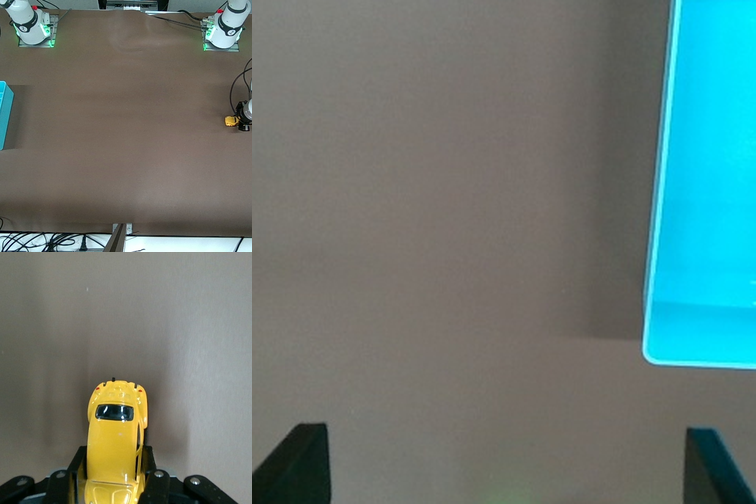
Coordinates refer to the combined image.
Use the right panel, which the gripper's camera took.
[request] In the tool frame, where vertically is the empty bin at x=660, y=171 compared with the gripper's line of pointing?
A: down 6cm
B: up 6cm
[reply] B
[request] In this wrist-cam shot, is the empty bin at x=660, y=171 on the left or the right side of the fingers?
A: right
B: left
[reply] A
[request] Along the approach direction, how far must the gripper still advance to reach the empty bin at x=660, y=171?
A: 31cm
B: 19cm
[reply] A
